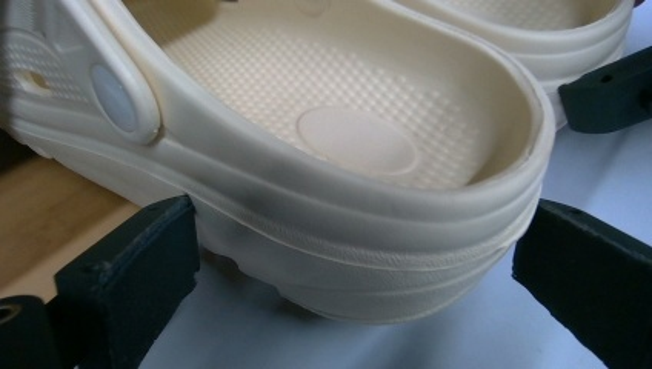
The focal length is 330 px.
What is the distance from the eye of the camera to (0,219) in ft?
0.440

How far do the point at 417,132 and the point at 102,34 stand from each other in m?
0.106

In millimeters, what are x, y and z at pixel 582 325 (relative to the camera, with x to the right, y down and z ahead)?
(56, 31, 72)

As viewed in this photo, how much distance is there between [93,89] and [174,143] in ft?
0.081

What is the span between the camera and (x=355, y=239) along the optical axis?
0.065 m

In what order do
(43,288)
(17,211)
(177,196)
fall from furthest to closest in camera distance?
1. (17,211)
2. (43,288)
3. (177,196)

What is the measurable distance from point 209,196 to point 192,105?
22 millimetres

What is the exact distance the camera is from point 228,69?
0.150 meters

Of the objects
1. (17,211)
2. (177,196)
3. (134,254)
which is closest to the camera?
(134,254)

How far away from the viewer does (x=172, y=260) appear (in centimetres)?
7.6

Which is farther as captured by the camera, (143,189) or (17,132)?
(17,132)

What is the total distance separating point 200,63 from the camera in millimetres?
150

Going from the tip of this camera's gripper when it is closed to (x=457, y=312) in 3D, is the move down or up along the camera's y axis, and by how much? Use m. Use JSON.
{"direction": "down", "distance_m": 0.040}

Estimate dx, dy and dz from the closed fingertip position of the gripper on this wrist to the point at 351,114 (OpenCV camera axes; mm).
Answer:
(1, -37, 29)

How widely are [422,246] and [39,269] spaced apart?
0.138 meters

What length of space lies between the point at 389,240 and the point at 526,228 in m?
0.038

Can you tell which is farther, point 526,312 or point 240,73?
point 240,73

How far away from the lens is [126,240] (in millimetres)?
66

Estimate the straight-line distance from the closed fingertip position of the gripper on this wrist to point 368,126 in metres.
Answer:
0.041

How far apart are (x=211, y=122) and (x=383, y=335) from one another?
0.094 m

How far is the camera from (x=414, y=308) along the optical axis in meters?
0.088

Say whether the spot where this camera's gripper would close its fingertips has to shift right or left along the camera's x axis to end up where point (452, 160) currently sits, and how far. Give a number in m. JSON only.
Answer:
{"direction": "right", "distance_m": 0.035}

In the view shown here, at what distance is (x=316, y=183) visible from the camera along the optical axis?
0.062 meters

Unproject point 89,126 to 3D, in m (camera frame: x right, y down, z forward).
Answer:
(-0.067, -0.016, 0.094)

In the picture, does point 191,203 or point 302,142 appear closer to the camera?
point 191,203

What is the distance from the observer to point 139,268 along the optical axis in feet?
0.212

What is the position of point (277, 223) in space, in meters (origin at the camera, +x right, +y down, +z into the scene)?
(-0.010, 0.008, 0.071)
